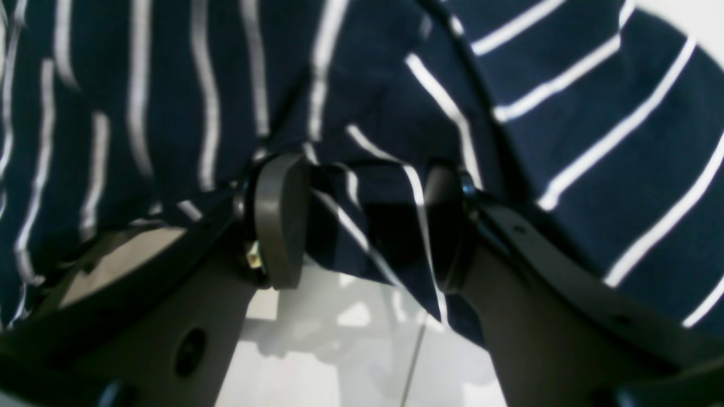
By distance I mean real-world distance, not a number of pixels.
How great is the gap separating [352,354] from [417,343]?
0.113 feet

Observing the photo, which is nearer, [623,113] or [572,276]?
[572,276]

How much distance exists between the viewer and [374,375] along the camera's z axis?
159 mm

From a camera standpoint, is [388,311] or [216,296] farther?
[388,311]

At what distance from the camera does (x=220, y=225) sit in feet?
0.27

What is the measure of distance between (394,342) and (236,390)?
95 millimetres

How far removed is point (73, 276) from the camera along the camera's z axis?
17.4 cm

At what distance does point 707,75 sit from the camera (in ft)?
0.39

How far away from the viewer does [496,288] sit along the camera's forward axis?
0.08 metres

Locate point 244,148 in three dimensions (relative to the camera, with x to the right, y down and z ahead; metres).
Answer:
(-0.051, -0.024, 0.132)

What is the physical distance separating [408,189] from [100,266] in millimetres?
181

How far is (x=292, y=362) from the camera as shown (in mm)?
166

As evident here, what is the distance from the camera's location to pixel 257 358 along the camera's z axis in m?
0.17

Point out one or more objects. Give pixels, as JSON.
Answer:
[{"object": "t-shirt", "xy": [362, 102]}]

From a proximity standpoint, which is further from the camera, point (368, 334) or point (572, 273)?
point (368, 334)

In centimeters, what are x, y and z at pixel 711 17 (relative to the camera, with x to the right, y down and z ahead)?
(13.7, -7.4, 11.8)

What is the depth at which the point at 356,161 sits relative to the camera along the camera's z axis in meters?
0.14
